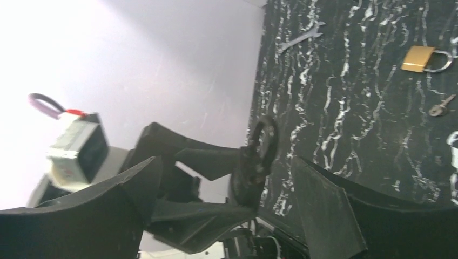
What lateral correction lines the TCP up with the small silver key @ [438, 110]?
29.5 cm right
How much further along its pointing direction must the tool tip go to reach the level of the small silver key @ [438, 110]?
13.9 cm
